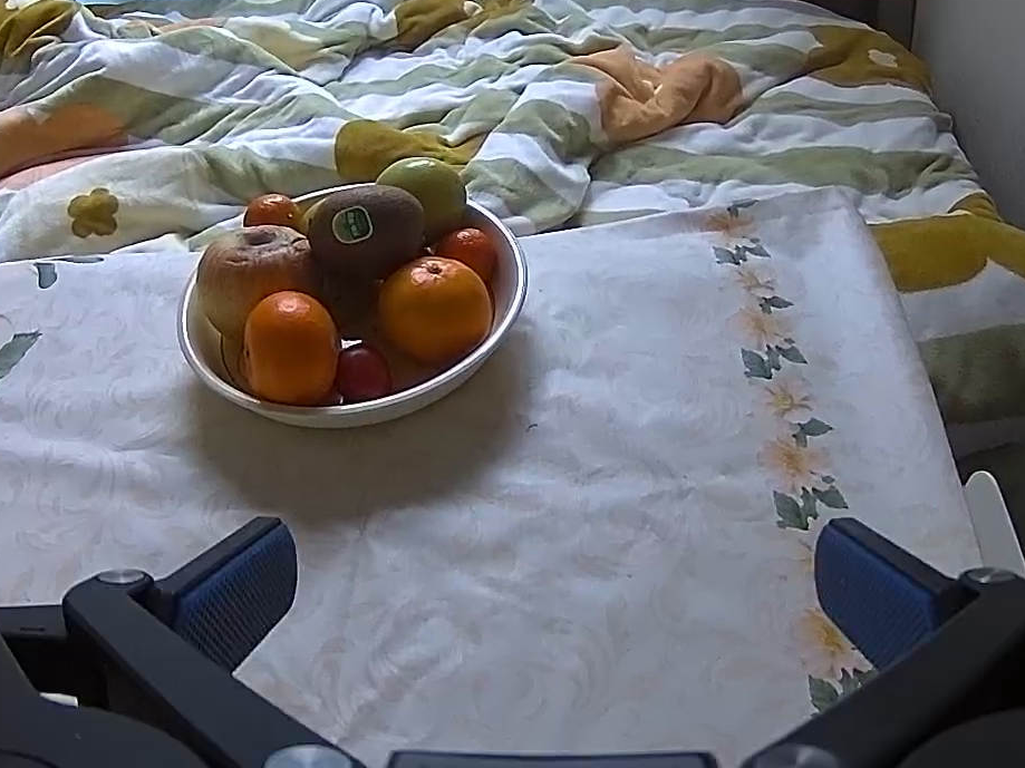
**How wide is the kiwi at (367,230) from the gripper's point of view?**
6.2 cm

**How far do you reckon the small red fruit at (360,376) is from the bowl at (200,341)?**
9.9 cm

